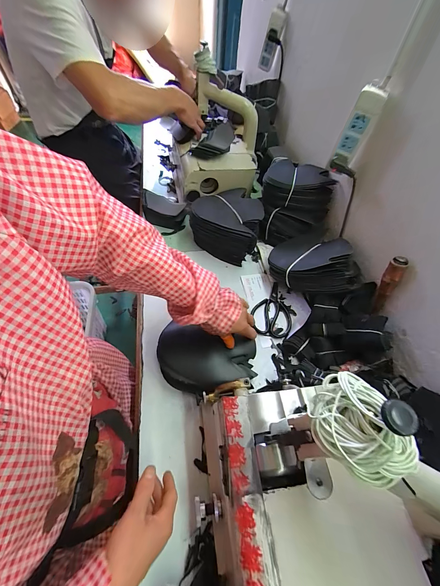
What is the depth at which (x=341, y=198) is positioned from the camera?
679mm

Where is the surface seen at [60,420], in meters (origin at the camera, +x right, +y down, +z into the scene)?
(-0.176, 0.140, 0.277)

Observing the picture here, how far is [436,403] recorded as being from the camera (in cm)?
42.6

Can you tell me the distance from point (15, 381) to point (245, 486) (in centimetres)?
29.4

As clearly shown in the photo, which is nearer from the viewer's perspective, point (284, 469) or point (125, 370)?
point (284, 469)

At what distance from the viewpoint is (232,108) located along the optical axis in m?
0.78

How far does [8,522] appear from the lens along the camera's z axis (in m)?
0.20

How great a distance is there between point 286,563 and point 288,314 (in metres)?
0.44

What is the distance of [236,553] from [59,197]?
17.76 inches

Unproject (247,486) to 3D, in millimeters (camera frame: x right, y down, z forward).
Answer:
(35, 251, 325)

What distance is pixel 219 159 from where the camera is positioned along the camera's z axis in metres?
0.75

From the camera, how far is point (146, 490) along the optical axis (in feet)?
1.04

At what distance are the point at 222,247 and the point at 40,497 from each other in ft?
1.87

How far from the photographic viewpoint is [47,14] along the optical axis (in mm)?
483

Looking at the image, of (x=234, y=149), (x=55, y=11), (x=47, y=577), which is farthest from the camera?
(x=234, y=149)

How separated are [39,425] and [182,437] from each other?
288 mm

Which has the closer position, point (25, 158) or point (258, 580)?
point (25, 158)

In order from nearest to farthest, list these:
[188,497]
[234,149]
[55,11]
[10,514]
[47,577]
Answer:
[10,514]
[47,577]
[188,497]
[55,11]
[234,149]

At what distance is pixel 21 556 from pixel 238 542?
0.736ft

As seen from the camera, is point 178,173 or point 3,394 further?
point 178,173

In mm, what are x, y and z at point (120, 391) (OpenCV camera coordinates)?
(-203, 200, 508)

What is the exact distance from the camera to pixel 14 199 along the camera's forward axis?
0.684 ft

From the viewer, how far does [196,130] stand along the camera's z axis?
2.466ft
